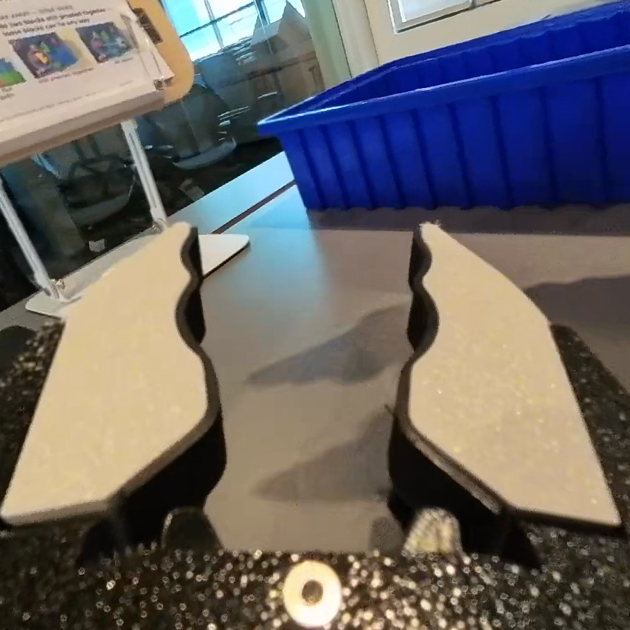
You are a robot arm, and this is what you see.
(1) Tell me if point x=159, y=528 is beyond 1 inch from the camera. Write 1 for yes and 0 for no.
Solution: 1
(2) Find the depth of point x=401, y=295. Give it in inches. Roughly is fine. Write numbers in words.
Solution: Twelve inches
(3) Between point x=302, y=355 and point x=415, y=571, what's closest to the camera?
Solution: Point x=415, y=571
